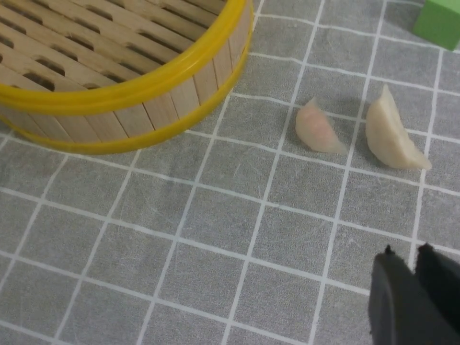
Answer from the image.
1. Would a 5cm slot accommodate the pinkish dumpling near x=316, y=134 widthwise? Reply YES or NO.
YES
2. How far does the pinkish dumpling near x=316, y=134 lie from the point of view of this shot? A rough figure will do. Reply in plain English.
Looking through the camera, the pinkish dumpling near x=316, y=134 is about 30cm away.
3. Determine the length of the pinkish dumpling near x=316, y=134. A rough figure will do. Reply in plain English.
The longest visible dimension of the pinkish dumpling near x=316, y=134 is 4cm.
